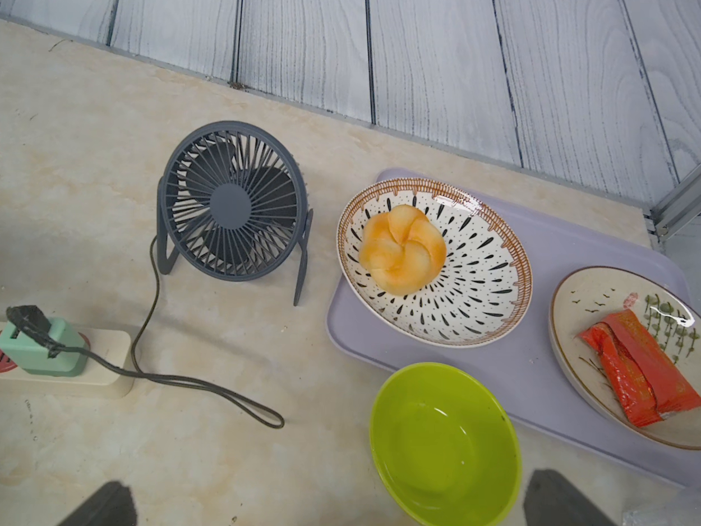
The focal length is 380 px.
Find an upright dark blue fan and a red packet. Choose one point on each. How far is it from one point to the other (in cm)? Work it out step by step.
Upright dark blue fan: at (234, 201), depth: about 32.1 cm
Red packet: at (646, 364), depth: about 34.2 cm
Offset in the image plane: about 39.3 cm
Depth offset = 34.2 - 32.1 = 2.1 cm
Straight-line distance = sqrt(offset in the image plane^2 + depth offset^2) = sqrt(39.3^2 + 2.1^2) = 39.4 cm
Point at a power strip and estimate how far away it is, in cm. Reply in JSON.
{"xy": [105, 372], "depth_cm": 30.0}
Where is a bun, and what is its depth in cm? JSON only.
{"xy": [402, 248], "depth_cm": 36.9}
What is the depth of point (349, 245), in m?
0.387
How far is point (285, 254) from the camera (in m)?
0.327
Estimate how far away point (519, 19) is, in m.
0.435
